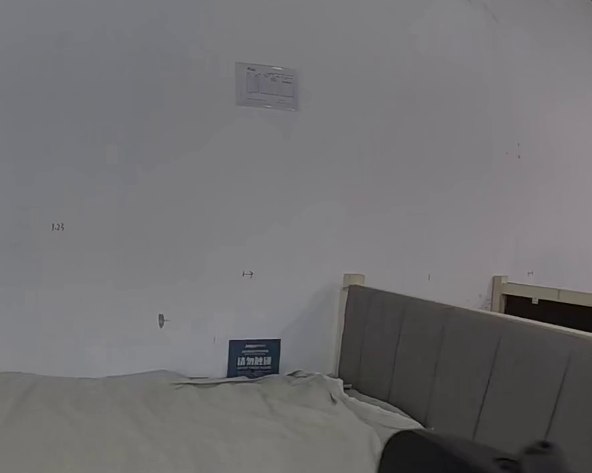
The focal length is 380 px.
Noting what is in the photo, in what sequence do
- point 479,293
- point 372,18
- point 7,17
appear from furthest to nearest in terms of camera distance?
point 479,293 → point 372,18 → point 7,17

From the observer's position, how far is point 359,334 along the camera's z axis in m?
1.114

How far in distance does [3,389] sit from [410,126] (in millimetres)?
1650

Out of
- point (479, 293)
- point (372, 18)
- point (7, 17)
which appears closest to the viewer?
point (7, 17)

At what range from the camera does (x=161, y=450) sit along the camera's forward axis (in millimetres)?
627

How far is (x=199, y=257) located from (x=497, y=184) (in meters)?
1.387

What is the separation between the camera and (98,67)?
104.9 centimetres

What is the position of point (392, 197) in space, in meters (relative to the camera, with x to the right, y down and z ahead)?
(0.370, -0.146, 1.432)

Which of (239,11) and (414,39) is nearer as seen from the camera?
(239,11)

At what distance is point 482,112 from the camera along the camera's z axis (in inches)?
65.02

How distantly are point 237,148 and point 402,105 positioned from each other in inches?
28.25

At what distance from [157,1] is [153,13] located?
0.185ft

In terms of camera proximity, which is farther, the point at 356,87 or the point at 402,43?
the point at 402,43

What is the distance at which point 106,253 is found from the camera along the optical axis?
3.451 ft

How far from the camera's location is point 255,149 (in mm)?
1237

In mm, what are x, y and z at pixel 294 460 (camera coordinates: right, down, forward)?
(22, 421, 653)

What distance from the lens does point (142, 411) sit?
790 mm

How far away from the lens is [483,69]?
1.683 m

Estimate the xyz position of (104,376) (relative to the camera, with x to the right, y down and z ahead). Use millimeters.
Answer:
(-575, 446, 1026)

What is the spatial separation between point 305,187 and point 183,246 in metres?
0.455

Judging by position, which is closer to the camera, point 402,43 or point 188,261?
point 188,261

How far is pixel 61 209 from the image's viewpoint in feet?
3.288

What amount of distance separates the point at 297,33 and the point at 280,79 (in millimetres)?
217
